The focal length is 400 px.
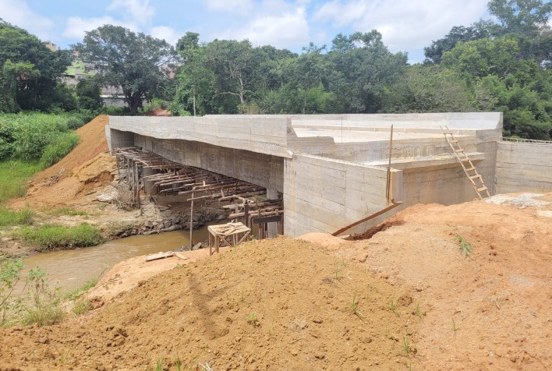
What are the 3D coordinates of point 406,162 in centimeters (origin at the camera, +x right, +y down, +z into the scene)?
(348, -61, 1066)

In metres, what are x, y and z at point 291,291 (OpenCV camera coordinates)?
(0.23, 1.53, 5.75)

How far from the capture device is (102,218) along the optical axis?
2059 cm

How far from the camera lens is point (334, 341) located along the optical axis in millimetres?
4848

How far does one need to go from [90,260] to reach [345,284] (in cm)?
1342

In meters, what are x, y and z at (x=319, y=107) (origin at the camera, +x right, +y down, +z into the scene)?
(3.77, -6.76, 34.91)

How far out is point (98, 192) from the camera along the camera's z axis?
2398cm

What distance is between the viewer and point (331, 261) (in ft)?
22.4

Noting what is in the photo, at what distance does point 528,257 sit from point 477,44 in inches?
1551

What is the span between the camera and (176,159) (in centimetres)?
2106

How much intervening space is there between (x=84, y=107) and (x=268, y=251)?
4424 centimetres

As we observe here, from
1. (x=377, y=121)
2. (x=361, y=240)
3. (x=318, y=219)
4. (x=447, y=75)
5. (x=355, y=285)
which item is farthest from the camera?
(x=447, y=75)

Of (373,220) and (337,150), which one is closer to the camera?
(373,220)

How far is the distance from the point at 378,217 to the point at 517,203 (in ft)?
12.4

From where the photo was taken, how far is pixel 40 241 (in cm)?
1708

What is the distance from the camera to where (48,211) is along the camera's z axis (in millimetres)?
20812

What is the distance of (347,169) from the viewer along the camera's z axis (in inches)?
370

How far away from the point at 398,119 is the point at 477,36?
157 ft

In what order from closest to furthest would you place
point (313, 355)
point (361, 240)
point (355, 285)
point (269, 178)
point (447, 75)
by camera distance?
point (313, 355)
point (355, 285)
point (361, 240)
point (269, 178)
point (447, 75)

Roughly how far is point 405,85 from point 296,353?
31.2 m

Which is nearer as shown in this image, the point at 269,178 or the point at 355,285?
the point at 355,285

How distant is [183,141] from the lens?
19.7 meters

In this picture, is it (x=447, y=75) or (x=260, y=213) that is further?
(x=447, y=75)
